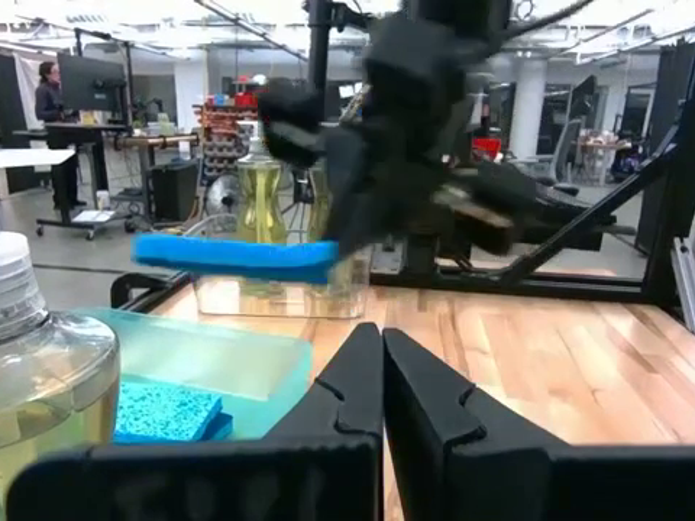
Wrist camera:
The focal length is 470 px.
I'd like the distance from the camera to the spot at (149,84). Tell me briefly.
Around 4.50 m.
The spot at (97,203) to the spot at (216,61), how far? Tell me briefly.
Around 1.67 m.
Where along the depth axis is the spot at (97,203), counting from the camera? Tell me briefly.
Around 3.67 m.
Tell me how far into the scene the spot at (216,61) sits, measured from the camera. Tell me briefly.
Close to 4.24 m.
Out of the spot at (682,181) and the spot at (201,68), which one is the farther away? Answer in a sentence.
I'd go with the spot at (201,68).
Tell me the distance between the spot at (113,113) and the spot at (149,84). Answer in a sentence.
They're about 1.01 m apart.
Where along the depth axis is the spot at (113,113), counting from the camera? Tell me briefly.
3.65 m.
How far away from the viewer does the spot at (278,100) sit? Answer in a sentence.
That's 0.29 m.
